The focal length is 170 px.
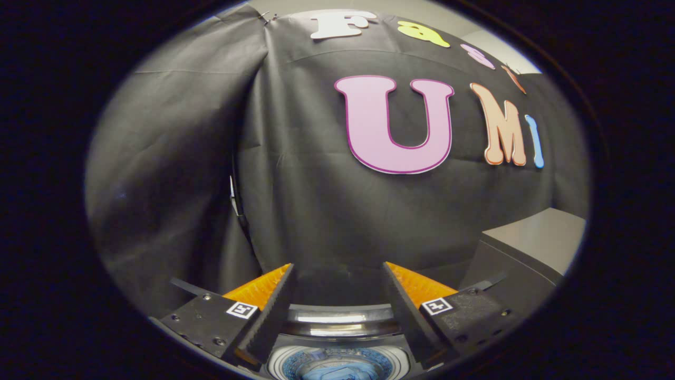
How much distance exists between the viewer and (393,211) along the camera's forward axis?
0.414m

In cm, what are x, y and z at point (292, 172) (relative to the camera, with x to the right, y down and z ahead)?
(-12.2, -7.0, 41.2)

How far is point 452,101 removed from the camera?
32.9cm

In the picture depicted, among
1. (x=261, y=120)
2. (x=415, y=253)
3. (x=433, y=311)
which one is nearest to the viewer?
(x=433, y=311)

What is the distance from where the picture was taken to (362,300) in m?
0.466

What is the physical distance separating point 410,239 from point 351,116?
0.391m

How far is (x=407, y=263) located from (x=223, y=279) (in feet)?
1.576

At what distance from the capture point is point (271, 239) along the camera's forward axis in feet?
1.286

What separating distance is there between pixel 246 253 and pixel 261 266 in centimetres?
7.0

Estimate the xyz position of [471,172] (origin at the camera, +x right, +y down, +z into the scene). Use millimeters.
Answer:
(357, -76, 376)

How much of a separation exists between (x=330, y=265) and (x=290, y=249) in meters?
0.124

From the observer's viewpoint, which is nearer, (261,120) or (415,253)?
(261,120)

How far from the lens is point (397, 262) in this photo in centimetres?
43.6

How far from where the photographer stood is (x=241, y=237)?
358 mm

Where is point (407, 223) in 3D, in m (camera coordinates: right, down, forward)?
(0.167, 0.078, 0.416)

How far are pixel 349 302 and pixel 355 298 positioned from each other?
0.096 feet

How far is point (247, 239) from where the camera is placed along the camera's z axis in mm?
373

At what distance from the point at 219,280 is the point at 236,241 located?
0.396ft

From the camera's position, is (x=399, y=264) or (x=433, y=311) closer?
(x=433, y=311)

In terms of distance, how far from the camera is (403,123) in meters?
0.370

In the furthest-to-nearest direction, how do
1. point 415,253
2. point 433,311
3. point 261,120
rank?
point 415,253, point 261,120, point 433,311

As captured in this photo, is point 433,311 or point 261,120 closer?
point 433,311

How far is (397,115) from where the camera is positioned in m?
0.366
